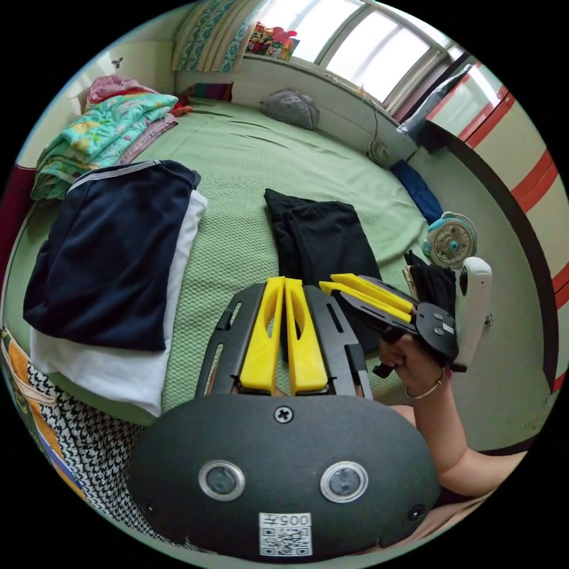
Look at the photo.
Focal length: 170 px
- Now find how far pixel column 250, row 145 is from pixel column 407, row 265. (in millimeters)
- 730 millimetres
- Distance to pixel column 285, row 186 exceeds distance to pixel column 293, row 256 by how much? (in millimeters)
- 109 millimetres
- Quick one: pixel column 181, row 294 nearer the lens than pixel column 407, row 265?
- yes
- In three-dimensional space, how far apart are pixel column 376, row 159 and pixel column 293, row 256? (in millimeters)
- 1468 millimetres
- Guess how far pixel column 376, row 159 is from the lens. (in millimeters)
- 1040 millimetres
